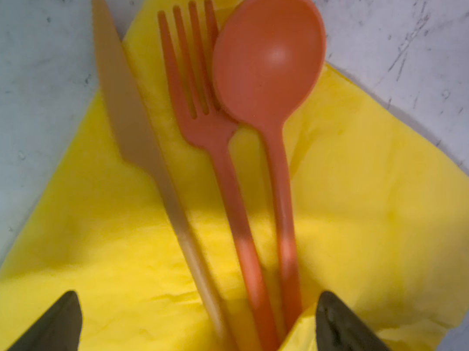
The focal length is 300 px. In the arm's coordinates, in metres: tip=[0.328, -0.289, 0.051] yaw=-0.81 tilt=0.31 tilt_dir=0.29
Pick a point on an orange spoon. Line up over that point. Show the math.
Orange spoon: pixel (271, 39)
Where the gripper would land: (188, 259)
Gap right in the image ≈ 0.027 m
Gap up in the image ≈ 0.081 m
Image right, in the arm's axes = (cos(yaw), sin(yaw)) = (cos(-0.81), sin(-0.81)) = (0.689, -0.724)
Image up, in the arm's axes = (-sin(yaw), cos(yaw)) = (0.724, 0.689)
Move = gap right · image right + gap up · image up = 0.027 · (0.689, -0.724) + 0.081 · (0.724, 0.689) = (0.077, 0.036) m
New position = tip + move = (0.328, -0.289) + (0.077, 0.036) = (0.405, -0.253) m
Length of the move = √(0.077² + 0.036²) = 0.085 m
Already lined up (within 0.02 m)? 0.085 ≥ 0.02, so no
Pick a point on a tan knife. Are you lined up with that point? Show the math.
Tan knife: pixel (131, 127)
Where the gripper would land: (188, 259)
Gap right in the image ≈ -0.020 m
Gap up in the image ≈ 0.053 m
Image right, in the arm's axes = (cos(yaw), sin(yaw)) = (cos(-0.81), sin(-0.81)) = (0.689, -0.724)
Image up, in the arm's axes = (-sin(yaw), cos(yaw)) = (0.724, 0.689)
Move = gap right · image right + gap up · image up = -0.020 · (0.689, -0.724) + 0.053 · (0.724, 0.689) = (0.025, 0.051) m
New position = tip + move = (0.328, -0.289) + (0.025, 0.051) = (0.353, -0.238) m
Length of the move = √(0.025² + 0.051²) = 0.057 m
Lined up (within 0.02 m)? 0.057 ≥ 0.02, so no
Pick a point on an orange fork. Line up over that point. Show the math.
Orange fork: pixel (207, 127)
Where the gripper would land: (188, 259)
Gap right in the image ≈ 0.007 m
Gap up in the image ≈ 0.053 m
Image right, in the arm's axes = (cos(yaw), sin(yaw)) = (cos(-0.81), sin(-0.81)) = (0.689, -0.724)
Image up, in the arm's axes = (-sin(yaw), cos(yaw)) = (0.724, 0.689)
Move = gap right · image right + gap up · image up = 0.007 · (0.689, -0.724) + 0.053 · (0.724, 0.689) = (0.043, 0.031) m
New position = tip + move = (0.328, -0.289) + (0.043, 0.031) = (0.371, -0.258) m
Length of the move = √(0.043² + 0.031²) = 0.053 m
Already lined up (within 0.02 m)? 0.053 ≥ 0.02, so no
